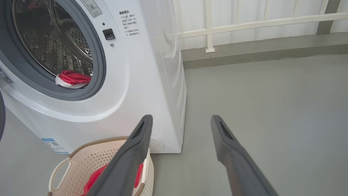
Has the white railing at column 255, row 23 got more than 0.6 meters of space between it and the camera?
yes
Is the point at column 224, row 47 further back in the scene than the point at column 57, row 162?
yes
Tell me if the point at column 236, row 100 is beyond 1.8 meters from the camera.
no
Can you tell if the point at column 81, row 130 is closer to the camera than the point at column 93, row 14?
no
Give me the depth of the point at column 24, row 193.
Close to 0.566 meters.
